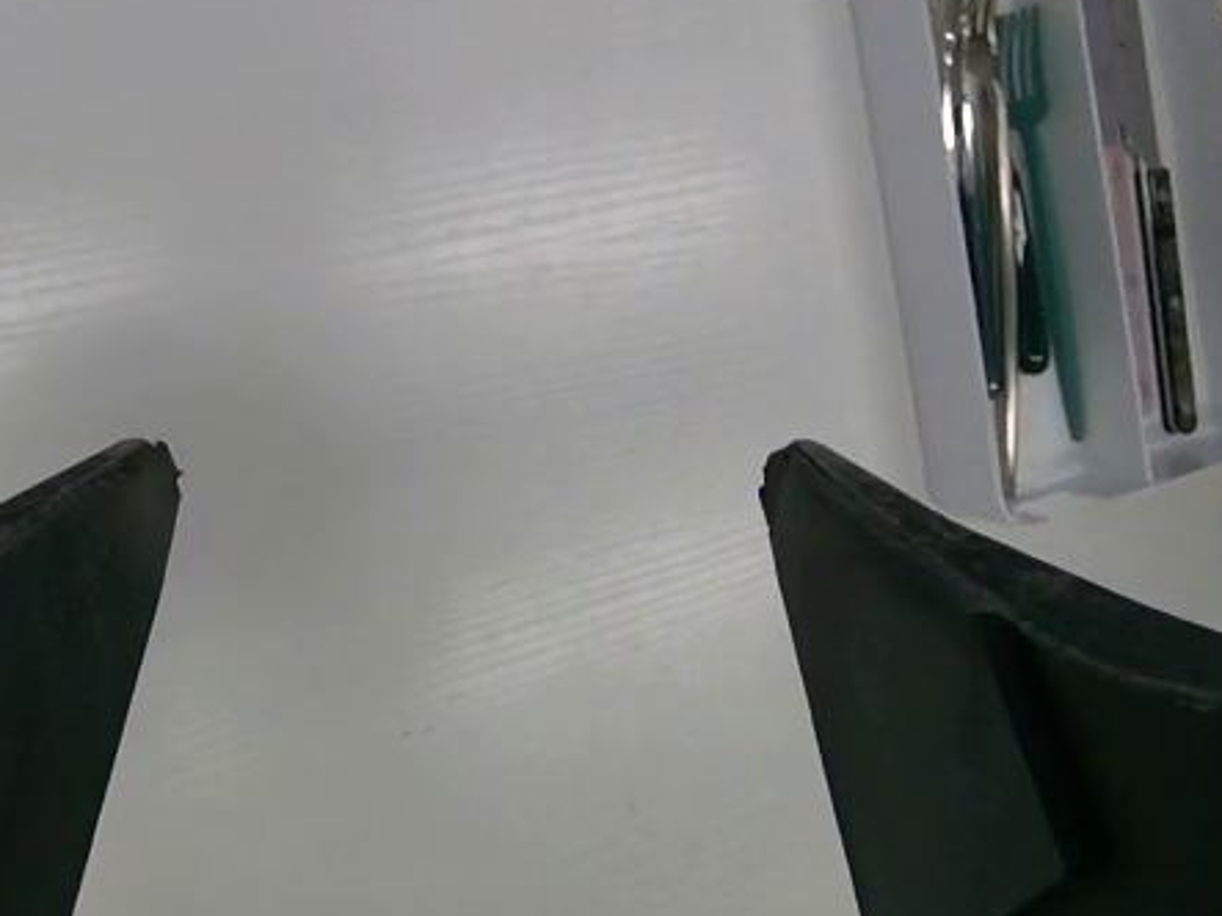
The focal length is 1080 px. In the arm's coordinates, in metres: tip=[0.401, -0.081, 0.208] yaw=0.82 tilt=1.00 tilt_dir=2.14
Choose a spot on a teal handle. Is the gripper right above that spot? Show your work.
Teal handle: at (1057, 291)
Where the gripper would land: (268, 419)
Gap right in the image ≈ 0.313 m
Gap up in the image ≈ 0.046 m
Image right, in the arm's axes = (cos(yaw), sin(yaw)) = (cos(0.82), sin(0.82)) = (0.682, 0.731)
Image up, in the arm's axes = (-sin(yaw), cos(yaw)) = (-0.731, 0.682)
Move = gap right · image right + gap up · image up = 0.313 · (0.682, 0.731) + 0.046 · (-0.731, 0.682) = (0.180, 0.260) m
New position = tip + move = (0.401, -0.081) + (0.180, 0.260) = (0.581, 0.179) m
Distance to move = √(0.180² + 0.260²) = 0.316 m
Lined up (within 0.02 m)? 0.316 ≥ 0.02, so no
